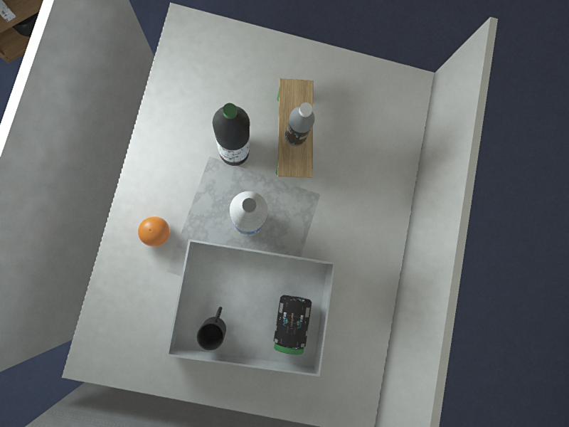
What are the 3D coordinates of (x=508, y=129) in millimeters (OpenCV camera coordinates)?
(1260, -469, 2108)

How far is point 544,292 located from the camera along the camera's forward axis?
2006mm

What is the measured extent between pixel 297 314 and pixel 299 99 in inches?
23.62

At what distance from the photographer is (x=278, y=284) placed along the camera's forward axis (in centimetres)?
107.7

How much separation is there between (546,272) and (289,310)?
174.1 centimetres

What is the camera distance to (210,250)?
3.508ft

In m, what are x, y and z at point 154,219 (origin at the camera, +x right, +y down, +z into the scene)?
(-0.347, 0.016, 1.004)

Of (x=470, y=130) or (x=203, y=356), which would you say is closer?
(x=470, y=130)

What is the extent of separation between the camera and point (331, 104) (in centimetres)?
116.7

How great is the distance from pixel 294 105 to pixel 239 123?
28.0 centimetres

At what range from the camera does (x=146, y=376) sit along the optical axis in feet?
3.324

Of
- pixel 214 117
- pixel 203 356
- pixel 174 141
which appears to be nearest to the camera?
pixel 214 117

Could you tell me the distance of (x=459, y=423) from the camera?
1872 mm

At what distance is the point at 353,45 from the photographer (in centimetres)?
207.8

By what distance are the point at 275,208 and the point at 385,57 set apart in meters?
1.429

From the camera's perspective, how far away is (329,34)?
2072 millimetres

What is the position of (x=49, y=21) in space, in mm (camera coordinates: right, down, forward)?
(-533, -434, 850)

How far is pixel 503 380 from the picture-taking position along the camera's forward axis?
6.308ft

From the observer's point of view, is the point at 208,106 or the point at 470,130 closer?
the point at 470,130

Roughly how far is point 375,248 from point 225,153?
1.704 feet

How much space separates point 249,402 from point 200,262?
40.6 centimetres

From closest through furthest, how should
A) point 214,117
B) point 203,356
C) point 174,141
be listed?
point 214,117
point 203,356
point 174,141
